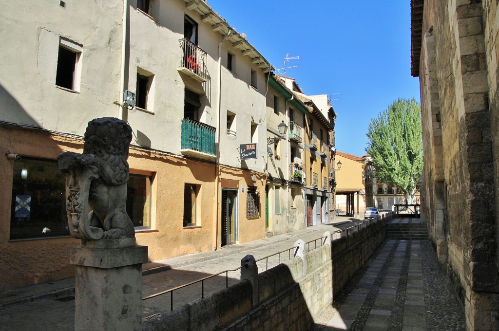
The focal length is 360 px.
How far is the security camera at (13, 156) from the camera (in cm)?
700.4
